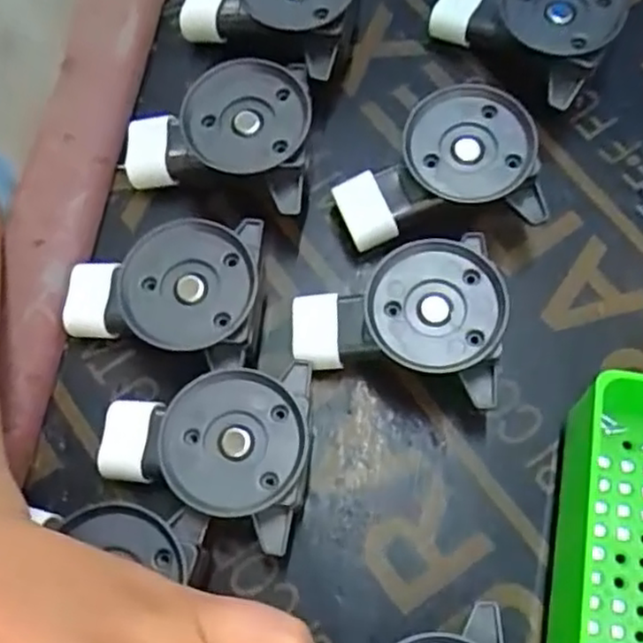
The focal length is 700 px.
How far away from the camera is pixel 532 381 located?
0.765ft

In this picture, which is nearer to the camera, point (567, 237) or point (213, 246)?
point (213, 246)

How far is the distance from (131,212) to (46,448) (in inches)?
3.60

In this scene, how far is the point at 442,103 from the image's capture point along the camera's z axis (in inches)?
9.44

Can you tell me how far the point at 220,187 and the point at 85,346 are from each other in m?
0.074

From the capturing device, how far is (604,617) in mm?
192

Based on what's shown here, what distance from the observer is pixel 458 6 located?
281 mm

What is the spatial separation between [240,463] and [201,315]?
0.157 ft

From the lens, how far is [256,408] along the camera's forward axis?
20.4 centimetres

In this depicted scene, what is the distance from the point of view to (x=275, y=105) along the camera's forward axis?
24.3 cm

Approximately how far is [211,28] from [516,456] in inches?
7.62

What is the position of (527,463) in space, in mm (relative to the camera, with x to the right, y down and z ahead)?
(67, 46, 222)

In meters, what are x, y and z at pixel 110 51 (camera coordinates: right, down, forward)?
(-0.078, -0.100, 0.275)

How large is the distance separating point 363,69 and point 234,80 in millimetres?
61

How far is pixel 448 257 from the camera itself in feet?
0.720

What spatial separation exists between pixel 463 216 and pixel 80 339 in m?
0.140

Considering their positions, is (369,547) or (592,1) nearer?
(369,547)

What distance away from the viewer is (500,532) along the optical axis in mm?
215

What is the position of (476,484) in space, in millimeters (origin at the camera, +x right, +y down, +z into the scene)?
(50, 53, 221)

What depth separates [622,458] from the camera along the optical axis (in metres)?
0.210

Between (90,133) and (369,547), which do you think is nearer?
(369,547)
